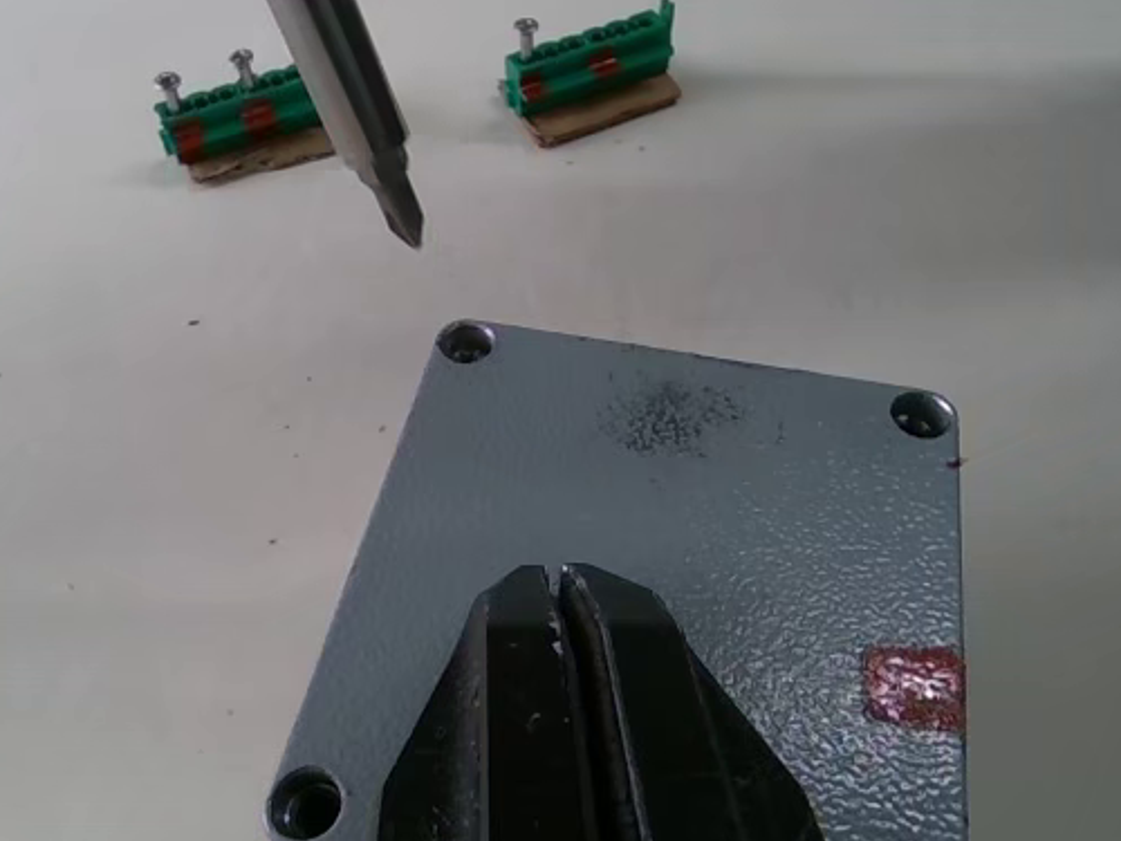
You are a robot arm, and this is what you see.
If this photo were rotated 180 degrees, would the green connector end up to the right or left of the small screw at [167, 81]?

Left

Suppose I flip the picture like a mirror. Where does the green connector land relative to the small screw at [167, 81]: right or left?

Left

